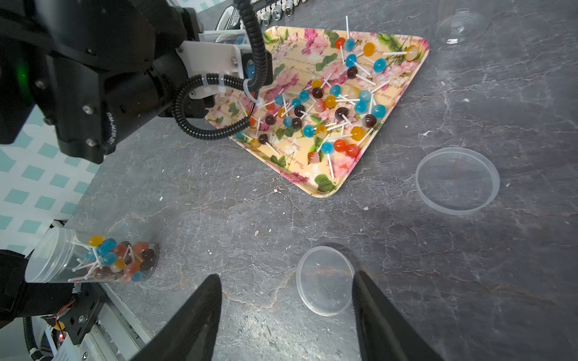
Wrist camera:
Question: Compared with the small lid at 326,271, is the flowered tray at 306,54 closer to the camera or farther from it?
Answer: farther

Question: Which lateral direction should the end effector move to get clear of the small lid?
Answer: left

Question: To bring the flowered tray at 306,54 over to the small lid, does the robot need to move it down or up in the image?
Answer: down

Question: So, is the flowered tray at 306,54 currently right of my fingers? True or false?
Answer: True

